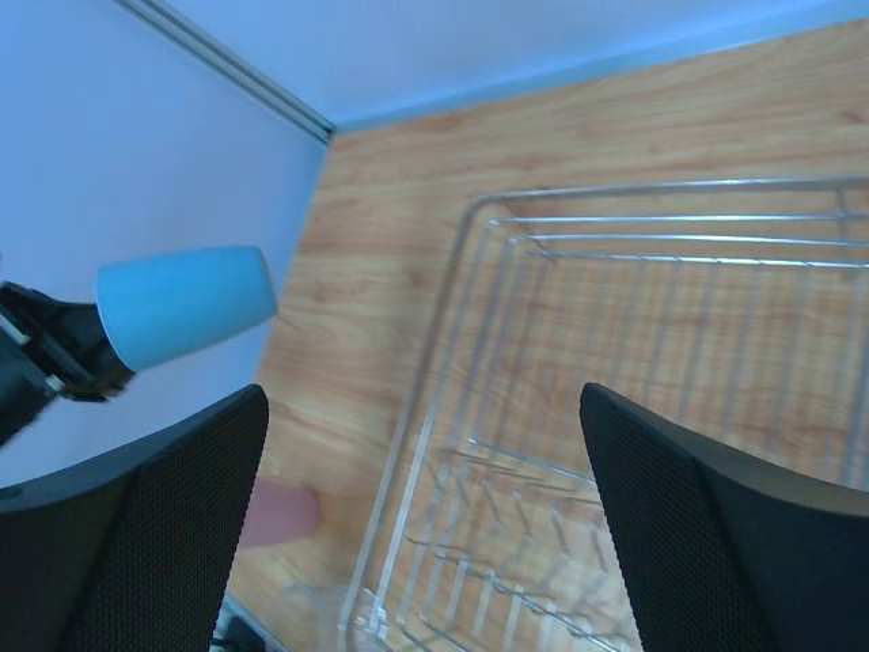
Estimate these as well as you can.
Input: The blue cup — how wide is it in reality in millimeters?
Output: 70 millimetres
Input: In this picture, how far from the camera is the dish rack in millimeters?
Output: 423 millimetres
